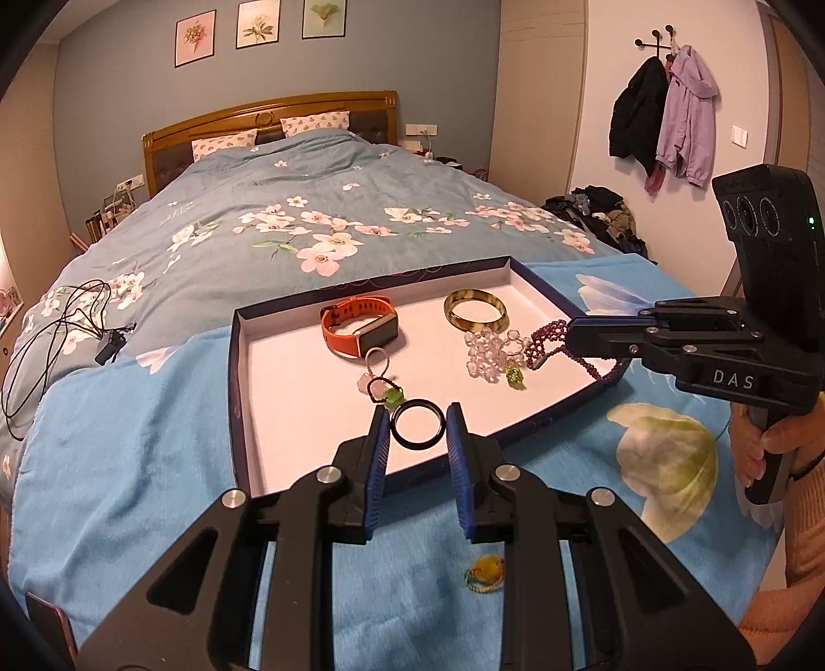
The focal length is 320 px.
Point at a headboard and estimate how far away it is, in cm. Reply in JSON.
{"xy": [176, 157], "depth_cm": 137.3}
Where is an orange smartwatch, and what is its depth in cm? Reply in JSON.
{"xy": [382, 329], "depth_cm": 25.4}
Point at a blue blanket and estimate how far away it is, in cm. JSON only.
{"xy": [671, 450], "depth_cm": 18.2}
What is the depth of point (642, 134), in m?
1.00
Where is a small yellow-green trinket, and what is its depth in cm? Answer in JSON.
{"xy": [514, 373], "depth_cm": 24.0}
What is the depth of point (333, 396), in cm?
22.4
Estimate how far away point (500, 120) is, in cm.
209.8
